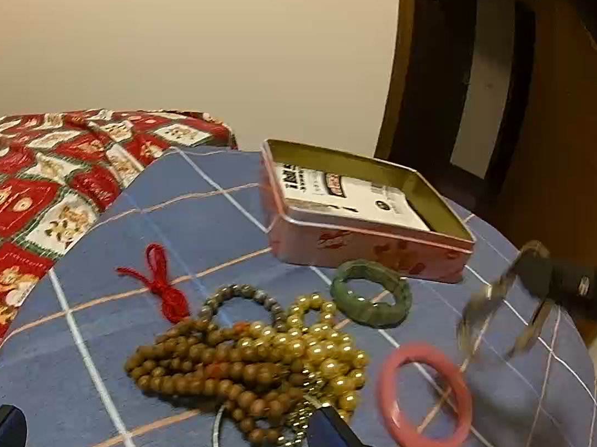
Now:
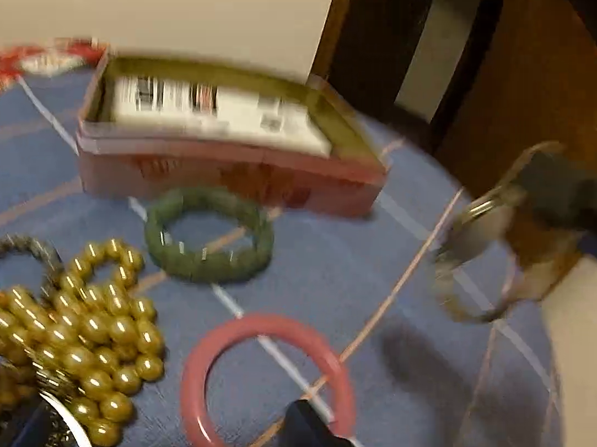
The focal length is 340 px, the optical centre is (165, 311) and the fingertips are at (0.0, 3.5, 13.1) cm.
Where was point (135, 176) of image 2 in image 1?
[316, 246]
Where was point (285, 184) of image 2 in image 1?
[411, 257]
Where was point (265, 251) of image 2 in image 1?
[407, 304]
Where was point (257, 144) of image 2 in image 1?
[395, 224]
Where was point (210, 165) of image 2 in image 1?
[370, 241]
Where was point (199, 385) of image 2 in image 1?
[388, 391]
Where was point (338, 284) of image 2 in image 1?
[452, 327]
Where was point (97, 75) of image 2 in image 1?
[270, 161]
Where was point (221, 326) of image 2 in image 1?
[392, 353]
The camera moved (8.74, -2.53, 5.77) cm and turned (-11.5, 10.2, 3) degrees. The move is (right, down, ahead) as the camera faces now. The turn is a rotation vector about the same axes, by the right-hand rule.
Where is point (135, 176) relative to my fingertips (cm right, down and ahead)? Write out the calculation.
In image 1: (316, 246)
Lens distortion: too large to triangulate
Depth by eye ≈ 17.9 cm
Right of the camera ≈ -1.6 cm
Down from the camera ≈ -7.5 cm
Offset = (right, down, depth) - fingertips = (-1.6, -7.5, 17.9) - (0.0, 3.5, 13.1) = (-1.6, -11.0, 4.8) cm
If I closed now, would that point be between the fingertips? no
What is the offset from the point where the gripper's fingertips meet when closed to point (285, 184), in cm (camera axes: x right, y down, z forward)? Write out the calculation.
In image 1: (411, 257)
Lens distortion: too large to triangulate
Depth by eye ≈ 18.4 cm
Right of the camera ≈ 7.2 cm
Down from the camera ≈ -7.6 cm
Offset = (right, down, depth) - fingertips = (7.2, -7.6, 18.4) - (0.0, 3.5, 13.1) = (7.2, -11.1, 5.3) cm
If I closed now, would that point be between the fingertips? no
